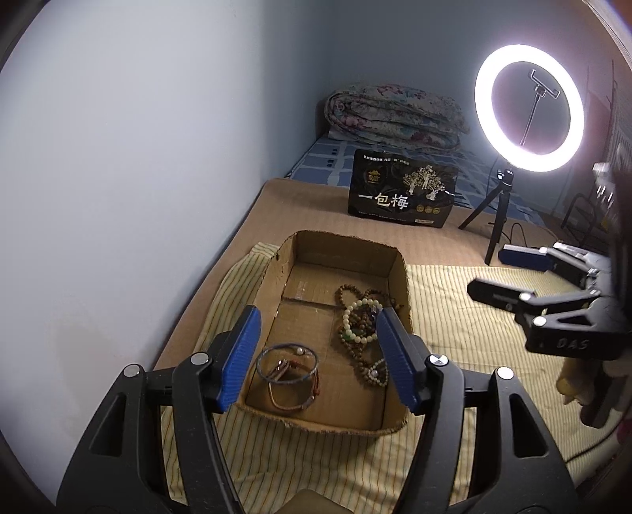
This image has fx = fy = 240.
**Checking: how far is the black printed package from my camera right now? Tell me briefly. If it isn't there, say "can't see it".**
487 millimeters or so.

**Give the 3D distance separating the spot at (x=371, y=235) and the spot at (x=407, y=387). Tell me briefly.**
Estimated: 425 millimeters.

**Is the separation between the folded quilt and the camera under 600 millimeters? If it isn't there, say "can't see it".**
No

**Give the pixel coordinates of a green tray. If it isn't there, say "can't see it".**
can't see it

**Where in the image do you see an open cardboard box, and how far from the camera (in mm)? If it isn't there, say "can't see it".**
(x=398, y=285), 316 millimeters

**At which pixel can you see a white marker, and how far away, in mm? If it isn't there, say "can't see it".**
can't see it

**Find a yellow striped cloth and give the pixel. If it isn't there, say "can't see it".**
(x=454, y=316)

